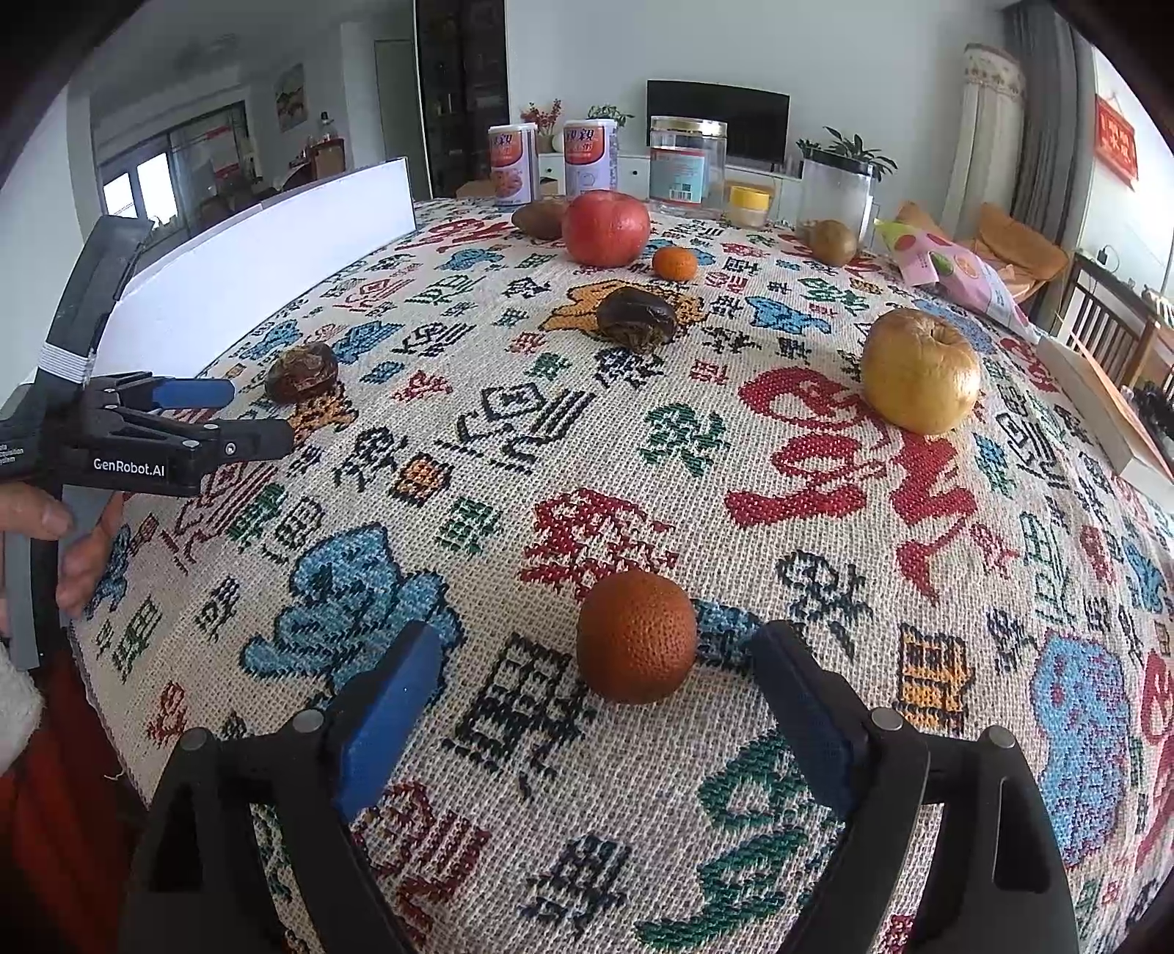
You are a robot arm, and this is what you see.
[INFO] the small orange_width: 3 centimeters
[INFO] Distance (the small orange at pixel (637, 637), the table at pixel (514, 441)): 10 centimeters
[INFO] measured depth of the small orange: 9 centimeters
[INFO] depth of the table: 17 centimeters
